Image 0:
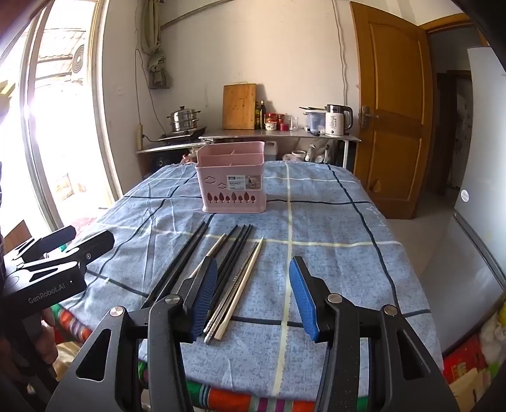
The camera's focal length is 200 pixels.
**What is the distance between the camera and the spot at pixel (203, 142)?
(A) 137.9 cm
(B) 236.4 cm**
A

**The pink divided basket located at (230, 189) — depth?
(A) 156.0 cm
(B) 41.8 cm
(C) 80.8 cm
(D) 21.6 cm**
B

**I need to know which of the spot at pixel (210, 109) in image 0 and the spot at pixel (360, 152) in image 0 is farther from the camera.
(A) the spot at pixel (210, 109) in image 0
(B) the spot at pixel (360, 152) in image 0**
A

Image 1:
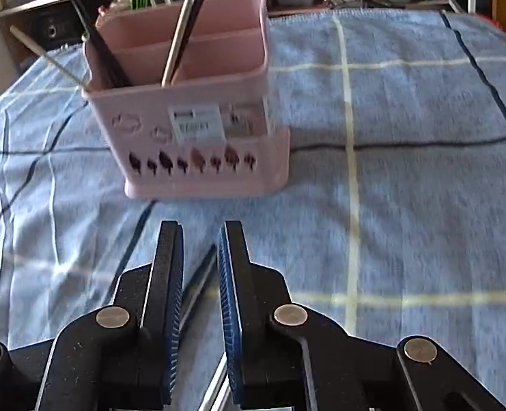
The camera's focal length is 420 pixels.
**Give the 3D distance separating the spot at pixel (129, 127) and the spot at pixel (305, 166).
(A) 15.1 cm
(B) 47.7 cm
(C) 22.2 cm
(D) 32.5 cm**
A

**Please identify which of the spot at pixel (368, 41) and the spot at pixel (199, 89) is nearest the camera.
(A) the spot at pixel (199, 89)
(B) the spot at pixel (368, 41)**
A

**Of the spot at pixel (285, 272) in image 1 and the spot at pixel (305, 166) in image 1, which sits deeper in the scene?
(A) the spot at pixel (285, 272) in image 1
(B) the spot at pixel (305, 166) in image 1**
B

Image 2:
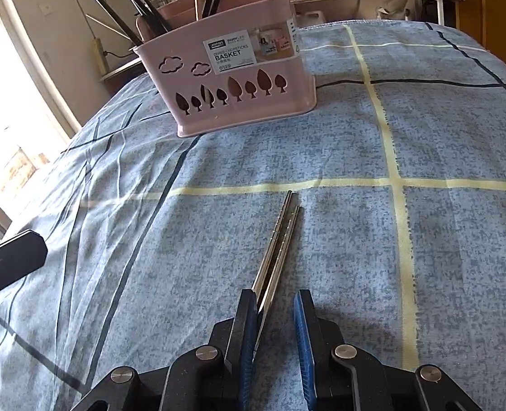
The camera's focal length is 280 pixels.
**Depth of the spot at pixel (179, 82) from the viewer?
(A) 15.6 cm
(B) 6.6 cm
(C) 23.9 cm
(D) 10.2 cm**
C

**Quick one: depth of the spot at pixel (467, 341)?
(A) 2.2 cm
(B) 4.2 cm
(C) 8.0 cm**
C

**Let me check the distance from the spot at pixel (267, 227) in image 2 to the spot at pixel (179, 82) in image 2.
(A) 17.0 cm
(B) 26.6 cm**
A

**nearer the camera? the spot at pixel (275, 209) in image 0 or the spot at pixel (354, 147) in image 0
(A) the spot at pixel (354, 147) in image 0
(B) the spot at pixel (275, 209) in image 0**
B

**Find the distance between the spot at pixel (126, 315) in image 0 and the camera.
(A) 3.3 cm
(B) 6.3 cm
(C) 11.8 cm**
B

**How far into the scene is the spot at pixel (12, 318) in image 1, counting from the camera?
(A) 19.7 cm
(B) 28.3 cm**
B

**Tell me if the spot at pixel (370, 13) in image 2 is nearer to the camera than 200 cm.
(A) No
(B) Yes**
B

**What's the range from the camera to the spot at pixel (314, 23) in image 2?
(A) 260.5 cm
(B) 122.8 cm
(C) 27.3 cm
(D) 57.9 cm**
B

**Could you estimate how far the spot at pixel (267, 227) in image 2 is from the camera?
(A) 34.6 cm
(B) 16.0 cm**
B

